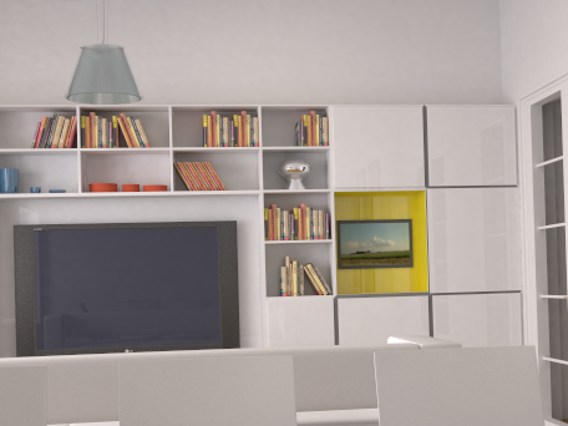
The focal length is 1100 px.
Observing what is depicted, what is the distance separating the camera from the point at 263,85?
8.87 metres

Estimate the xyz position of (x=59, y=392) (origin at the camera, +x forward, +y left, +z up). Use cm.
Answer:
(447, 89, -72)

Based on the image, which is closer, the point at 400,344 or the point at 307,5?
the point at 400,344

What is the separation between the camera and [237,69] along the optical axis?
887cm

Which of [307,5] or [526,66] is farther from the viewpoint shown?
[307,5]

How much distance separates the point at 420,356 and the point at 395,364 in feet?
0.27

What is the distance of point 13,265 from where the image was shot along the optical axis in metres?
8.53

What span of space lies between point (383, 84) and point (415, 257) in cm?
143

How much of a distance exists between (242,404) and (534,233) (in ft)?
18.2

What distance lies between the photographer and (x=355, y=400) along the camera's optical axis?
15.0 ft

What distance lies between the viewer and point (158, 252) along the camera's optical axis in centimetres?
855

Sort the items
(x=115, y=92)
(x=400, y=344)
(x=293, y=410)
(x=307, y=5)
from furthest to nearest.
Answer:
(x=307, y=5)
(x=115, y=92)
(x=400, y=344)
(x=293, y=410)

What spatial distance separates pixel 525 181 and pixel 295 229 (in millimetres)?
1802

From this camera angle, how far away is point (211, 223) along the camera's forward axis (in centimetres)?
860

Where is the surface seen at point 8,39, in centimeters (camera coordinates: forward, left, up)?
(873, 209, 132)

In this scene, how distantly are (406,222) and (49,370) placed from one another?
4.76 meters

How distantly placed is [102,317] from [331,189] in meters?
1.99

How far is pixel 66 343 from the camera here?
8453 millimetres

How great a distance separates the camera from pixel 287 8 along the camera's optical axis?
29.3 feet

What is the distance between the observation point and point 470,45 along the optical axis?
29.7 ft

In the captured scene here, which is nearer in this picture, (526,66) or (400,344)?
(400,344)

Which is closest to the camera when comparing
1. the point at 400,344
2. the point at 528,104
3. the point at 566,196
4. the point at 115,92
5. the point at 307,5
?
the point at 400,344

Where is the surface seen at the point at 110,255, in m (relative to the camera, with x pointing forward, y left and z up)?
(8.52, 1.31, -0.33)
